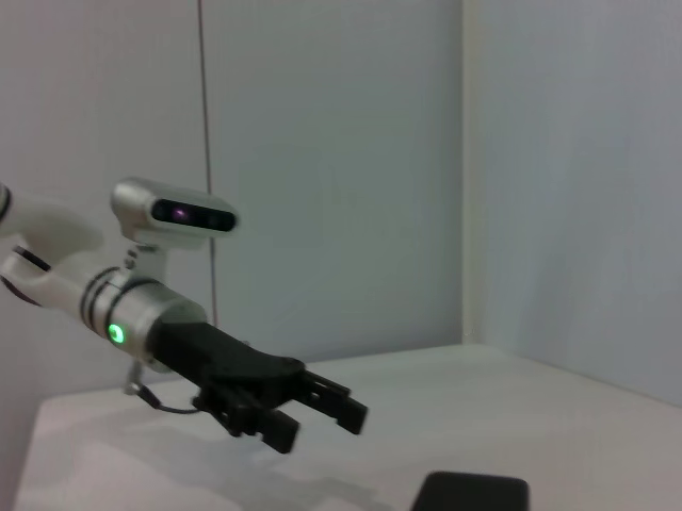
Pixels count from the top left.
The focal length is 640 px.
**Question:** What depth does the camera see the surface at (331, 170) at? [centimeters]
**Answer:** 82.1

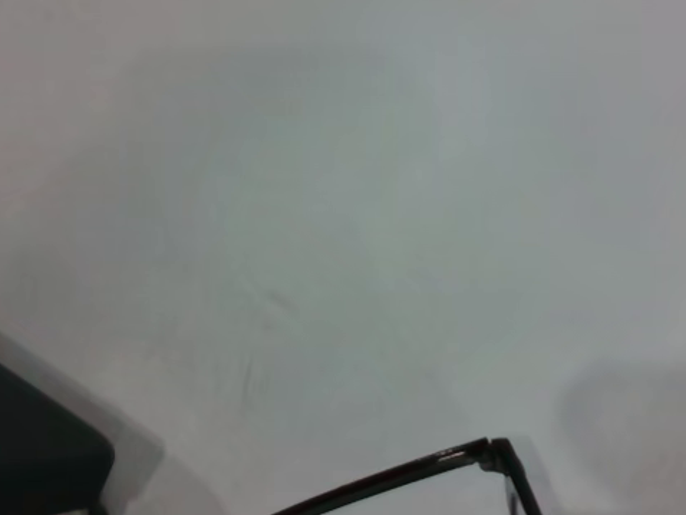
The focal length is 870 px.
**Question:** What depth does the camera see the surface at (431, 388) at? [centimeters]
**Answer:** 26.9

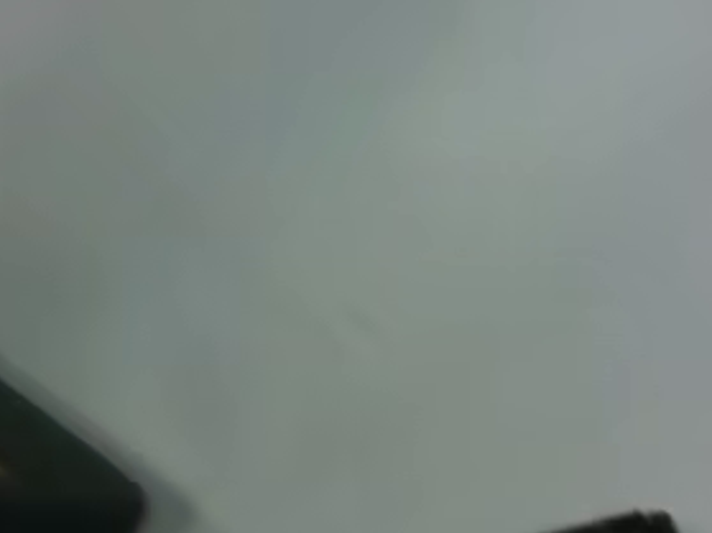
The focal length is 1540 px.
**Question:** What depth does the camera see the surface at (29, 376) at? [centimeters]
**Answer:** 37.4

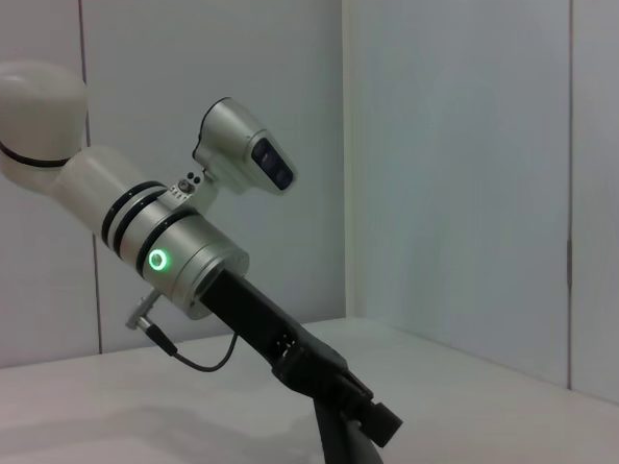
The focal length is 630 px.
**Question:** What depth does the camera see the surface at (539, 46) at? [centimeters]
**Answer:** 61.7

